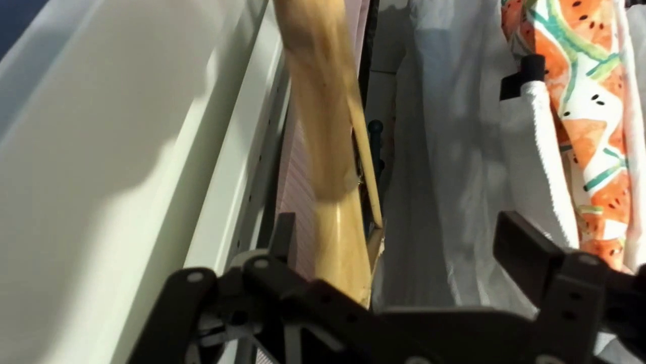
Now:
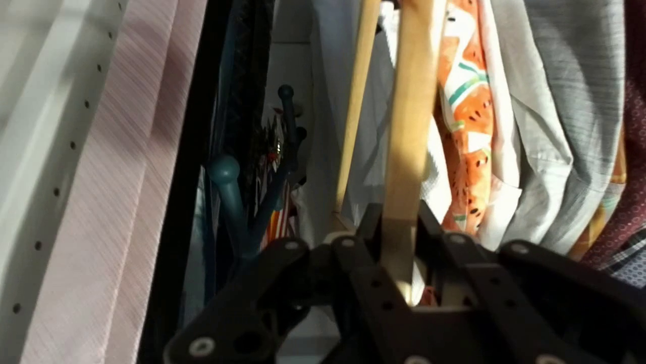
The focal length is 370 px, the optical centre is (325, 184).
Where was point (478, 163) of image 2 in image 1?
[612, 250]
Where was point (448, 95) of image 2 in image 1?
[587, 178]
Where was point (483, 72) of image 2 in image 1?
[623, 156]
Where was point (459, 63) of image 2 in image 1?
[604, 149]
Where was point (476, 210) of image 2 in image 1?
hidden
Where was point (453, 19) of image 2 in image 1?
[602, 103]
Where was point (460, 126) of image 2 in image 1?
[597, 212]
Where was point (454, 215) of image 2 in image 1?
hidden
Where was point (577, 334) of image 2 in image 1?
on the gripper
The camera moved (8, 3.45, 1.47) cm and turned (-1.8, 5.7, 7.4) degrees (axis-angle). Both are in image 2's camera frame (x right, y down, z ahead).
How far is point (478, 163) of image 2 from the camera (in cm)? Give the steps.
Same point in image 1: (612, 250)
Lens distortion: small
Without the rotation = (612, 250) rotated by (1.8, -5.7, -7.4) degrees = (561, 202)
Disparity in x = 561 − 478 = 83 px
Pixels from centre = 561 − 325 = 236 px
Depth = (focal length × move right − pixels from centre × move ahead) ÷ disparity = (370 × 8 − 236 × 1.47) ÷ 83 = (2960 − 346.92) ÷ 83 = 2613.08 ÷ 83 = 31.5 cm
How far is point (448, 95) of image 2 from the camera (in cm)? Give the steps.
Same point in image 1: (587, 178)
Lens distortion: small
Without the rotation = (587, 178) rotated by (1.8, -5.7, -7.4) degrees = (532, 138)
Disparity in x = 532 − 448 = 84 px
Pixels from centre = 532 − 325 = 207 px
Depth = (focal length × move right − pixels from centre × move ahead) ÷ disparity = (370 × 8 − 207 × 1.47) ÷ 84 = (2960 − 304.29) ÷ 84 = 2655.71 ÷ 84 = 31.6 cm
